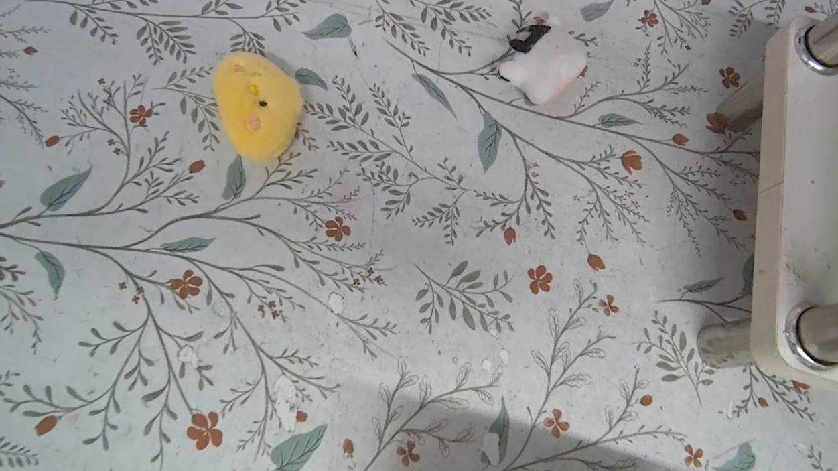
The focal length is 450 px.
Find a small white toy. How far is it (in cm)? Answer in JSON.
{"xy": [548, 62], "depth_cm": 28.2}
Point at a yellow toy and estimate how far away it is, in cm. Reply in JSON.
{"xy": [257, 93], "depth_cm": 25.5}
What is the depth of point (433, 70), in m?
0.301
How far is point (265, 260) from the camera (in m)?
0.261
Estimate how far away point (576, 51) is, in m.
0.286
